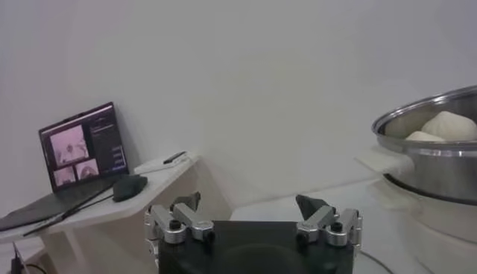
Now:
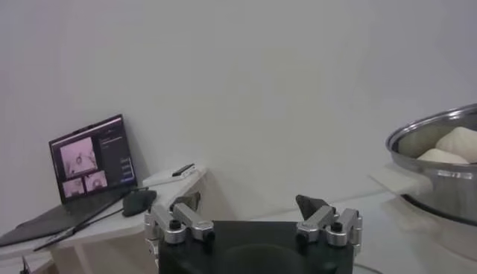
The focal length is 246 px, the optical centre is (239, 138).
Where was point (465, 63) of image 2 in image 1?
[453, 51]
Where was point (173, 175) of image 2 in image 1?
[164, 162]
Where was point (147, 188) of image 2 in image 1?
[138, 175]
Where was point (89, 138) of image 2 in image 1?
[79, 127]
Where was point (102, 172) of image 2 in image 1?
[93, 160]
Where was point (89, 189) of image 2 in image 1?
[80, 177]
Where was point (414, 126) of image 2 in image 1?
[400, 111]
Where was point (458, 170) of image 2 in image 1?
[439, 148]
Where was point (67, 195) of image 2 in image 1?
[58, 183]
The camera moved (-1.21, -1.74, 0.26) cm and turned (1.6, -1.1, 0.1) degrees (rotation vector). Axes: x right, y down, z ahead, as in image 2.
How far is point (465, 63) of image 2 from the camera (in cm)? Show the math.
Match in image 1: (453, 51)
Lens distortion: small
Without the rotation = (453, 51) rotated by (-1.6, 1.1, -0.1) degrees = (459, 57)
Shift in x = 459 - 465 = -6 px, too small to triangulate
Depth ≈ 57.3 cm
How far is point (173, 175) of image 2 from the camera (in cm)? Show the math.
Match in image 1: (164, 162)
Lens distortion: small
Without the rotation = (164, 162) rotated by (-1.6, 1.1, -0.1) degrees = (169, 169)
Shift in y = 169 - 175 = -6 px, too small to triangulate
Depth ≈ 74.2 cm
